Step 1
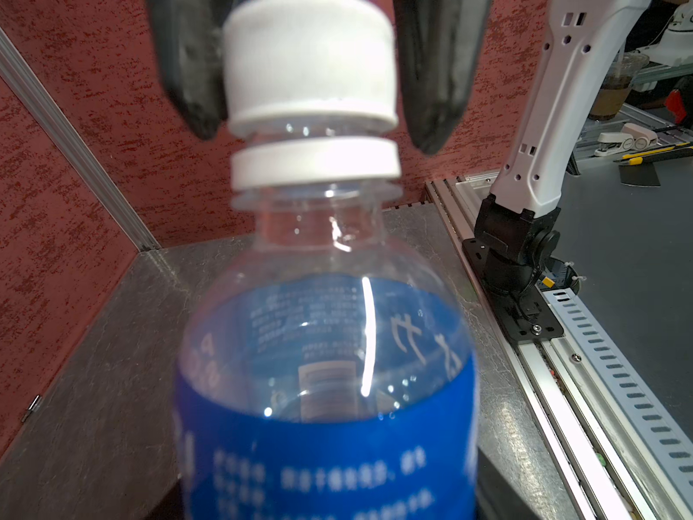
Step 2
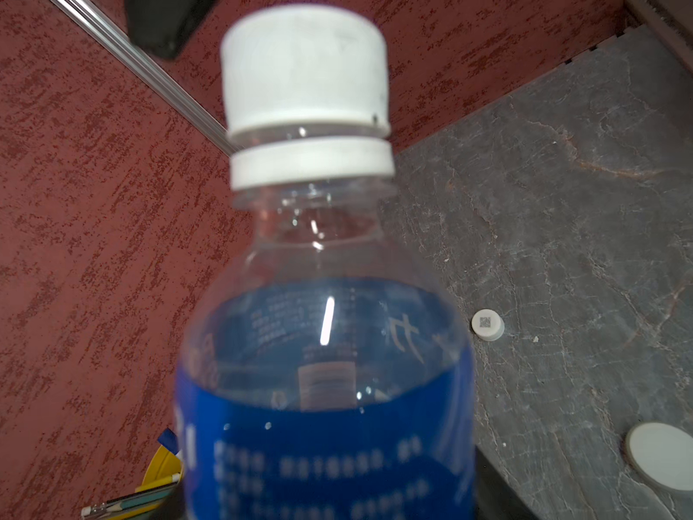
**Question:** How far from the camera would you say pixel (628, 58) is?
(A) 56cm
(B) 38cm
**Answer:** (B)

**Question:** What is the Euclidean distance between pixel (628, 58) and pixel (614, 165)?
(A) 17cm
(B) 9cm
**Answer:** (A)

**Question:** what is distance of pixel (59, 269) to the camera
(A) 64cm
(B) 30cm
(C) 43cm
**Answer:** (C)

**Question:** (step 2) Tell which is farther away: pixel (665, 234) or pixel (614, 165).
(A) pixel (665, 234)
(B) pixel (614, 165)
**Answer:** (B)

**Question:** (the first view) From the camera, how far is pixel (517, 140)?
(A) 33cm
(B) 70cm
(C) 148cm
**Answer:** (A)

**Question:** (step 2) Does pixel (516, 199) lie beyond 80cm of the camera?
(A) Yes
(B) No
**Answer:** (B)

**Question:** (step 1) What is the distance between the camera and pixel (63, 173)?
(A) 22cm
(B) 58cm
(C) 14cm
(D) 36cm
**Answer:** (B)

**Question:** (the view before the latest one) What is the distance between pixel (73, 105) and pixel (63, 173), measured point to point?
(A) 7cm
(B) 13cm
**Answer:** (B)

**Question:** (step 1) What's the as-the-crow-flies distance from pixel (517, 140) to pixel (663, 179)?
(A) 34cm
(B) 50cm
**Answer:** (B)

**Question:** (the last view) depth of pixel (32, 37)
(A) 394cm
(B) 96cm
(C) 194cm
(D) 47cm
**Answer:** (D)

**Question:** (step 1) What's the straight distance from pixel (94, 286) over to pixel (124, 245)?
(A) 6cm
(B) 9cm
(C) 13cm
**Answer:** (C)

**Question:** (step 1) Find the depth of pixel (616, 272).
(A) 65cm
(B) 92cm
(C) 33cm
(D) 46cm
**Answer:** (D)

